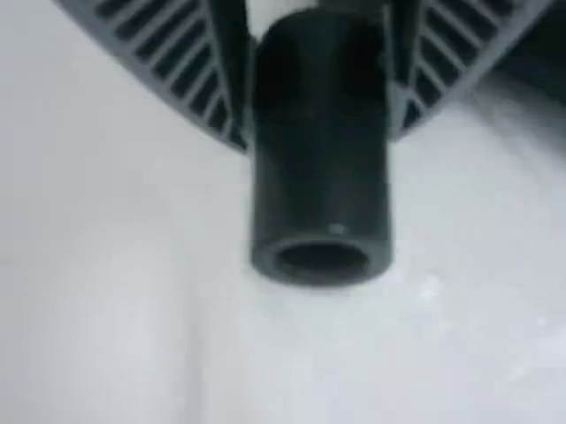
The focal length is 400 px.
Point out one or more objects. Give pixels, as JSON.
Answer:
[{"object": "black cylindrical sleeve", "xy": [319, 200]}]

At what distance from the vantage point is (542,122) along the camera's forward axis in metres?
0.145

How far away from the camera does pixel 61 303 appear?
0.501 ft

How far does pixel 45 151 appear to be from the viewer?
133mm

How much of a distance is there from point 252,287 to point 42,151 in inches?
3.45

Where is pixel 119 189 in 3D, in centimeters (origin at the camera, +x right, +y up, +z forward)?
(-5.5, 0.6, 14.0)

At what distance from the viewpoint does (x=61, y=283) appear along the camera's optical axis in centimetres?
15.0

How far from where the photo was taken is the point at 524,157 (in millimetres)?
148

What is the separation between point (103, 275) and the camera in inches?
5.93

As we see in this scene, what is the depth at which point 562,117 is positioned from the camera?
0.476 ft

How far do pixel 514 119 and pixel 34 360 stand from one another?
204 mm

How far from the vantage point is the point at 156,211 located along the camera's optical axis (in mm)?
144

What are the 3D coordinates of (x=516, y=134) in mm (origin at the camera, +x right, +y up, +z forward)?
(86, 26, 145)

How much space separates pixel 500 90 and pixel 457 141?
0.072ft
